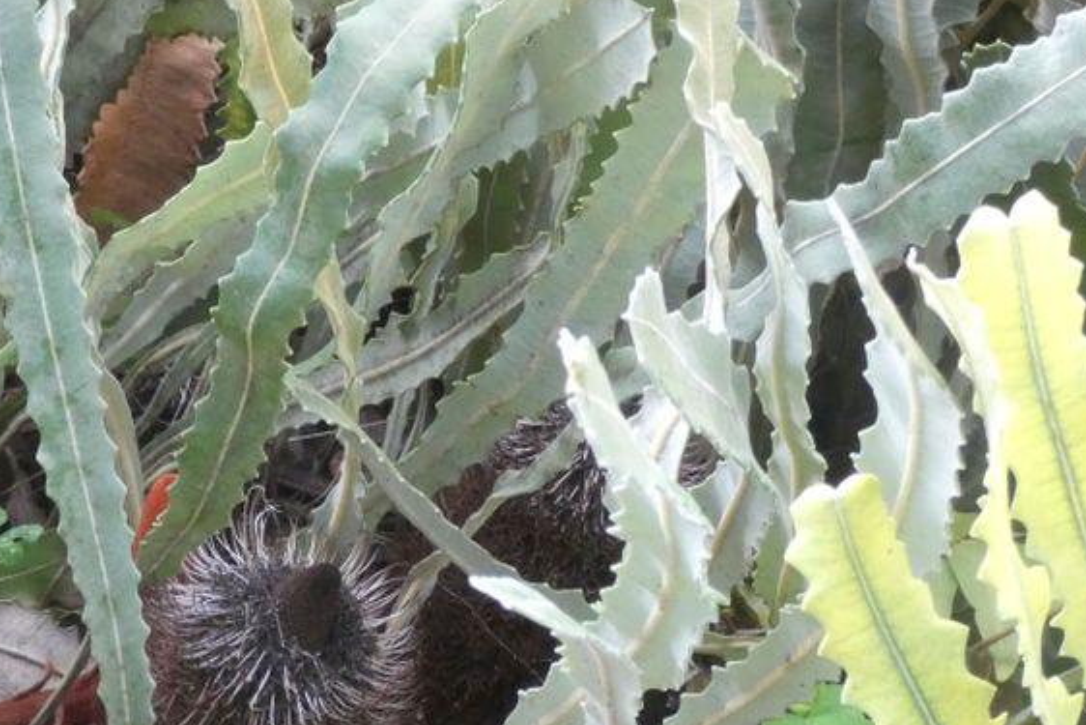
Does a 3 in opening suffice to grasp the curled dry leaf at <147, 134> across its width? Write 1 for yes and 0 for no. 1
how far the curled dry leaf at <147, 134> from the serrated leaf at <1081, 517>
In inches, please. No need to be exact. approx. 18 in
